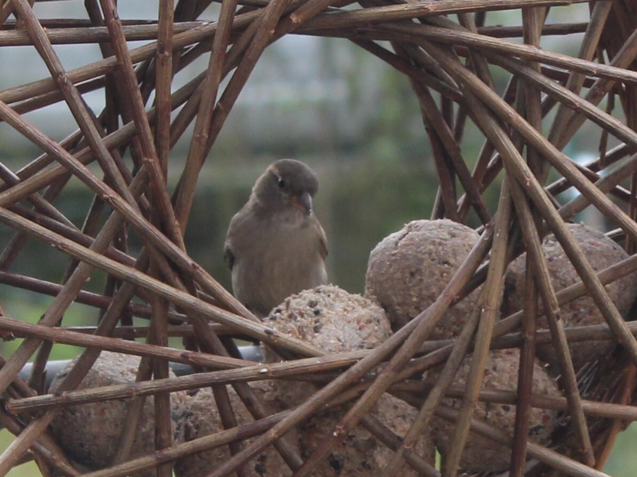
Q: For a two-finger grasp, how wide is the small brown bird located at (277, 238) in millimetres?
A: 58 millimetres
